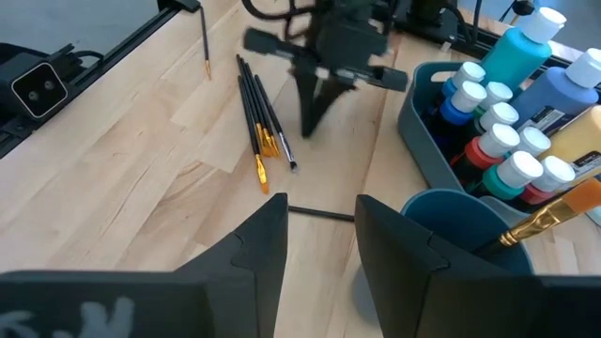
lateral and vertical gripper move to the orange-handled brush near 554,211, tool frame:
Right: 13.0 centimeters and down: 2.3 centimeters.
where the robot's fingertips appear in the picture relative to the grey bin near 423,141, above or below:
Below.
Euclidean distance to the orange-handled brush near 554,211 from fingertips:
14.1 centimeters.
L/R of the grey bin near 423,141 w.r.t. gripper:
Right.
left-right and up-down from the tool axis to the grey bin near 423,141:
Right: 12.9 centimeters and down: 3.2 centimeters.
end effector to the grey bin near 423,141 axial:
23.3 centimeters.
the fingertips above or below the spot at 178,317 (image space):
Above.
